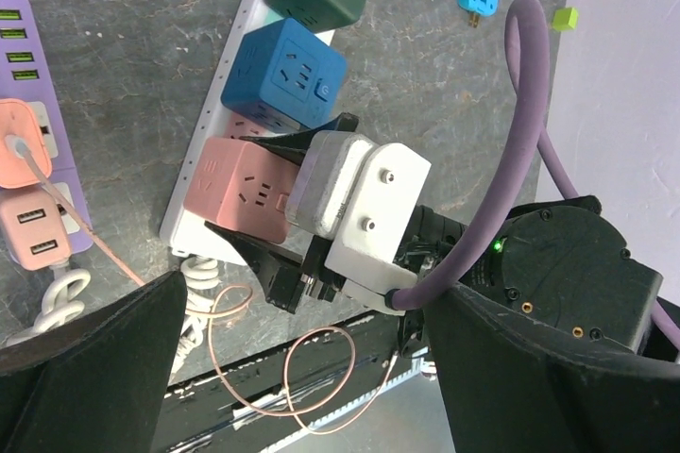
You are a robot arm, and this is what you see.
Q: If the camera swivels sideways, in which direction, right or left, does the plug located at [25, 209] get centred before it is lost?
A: Left.
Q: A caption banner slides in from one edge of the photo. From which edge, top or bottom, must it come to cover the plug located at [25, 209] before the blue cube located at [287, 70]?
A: Bottom.
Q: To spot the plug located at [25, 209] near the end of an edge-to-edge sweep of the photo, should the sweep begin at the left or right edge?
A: Right.
